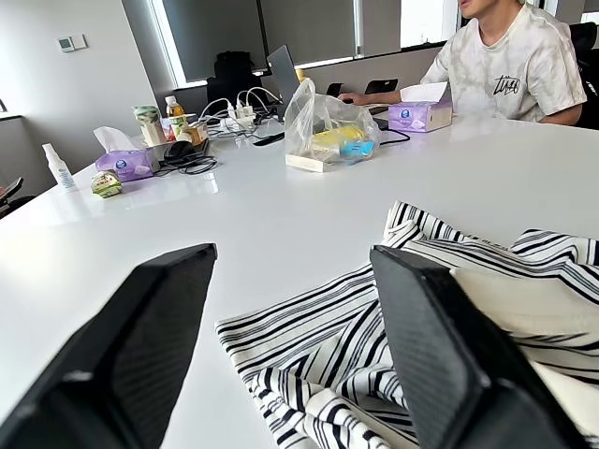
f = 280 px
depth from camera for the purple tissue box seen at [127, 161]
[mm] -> Looks like 645 millimetres.
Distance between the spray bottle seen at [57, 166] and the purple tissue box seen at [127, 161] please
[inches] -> They're about 5.7 inches apart.
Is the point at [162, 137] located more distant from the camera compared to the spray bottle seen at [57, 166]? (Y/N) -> Y
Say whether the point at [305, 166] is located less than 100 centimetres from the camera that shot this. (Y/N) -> Y
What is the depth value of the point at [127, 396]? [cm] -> I'd estimate 5.4 centimetres.
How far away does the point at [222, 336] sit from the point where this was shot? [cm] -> Roughly 21.6 centimetres from the viewpoint.
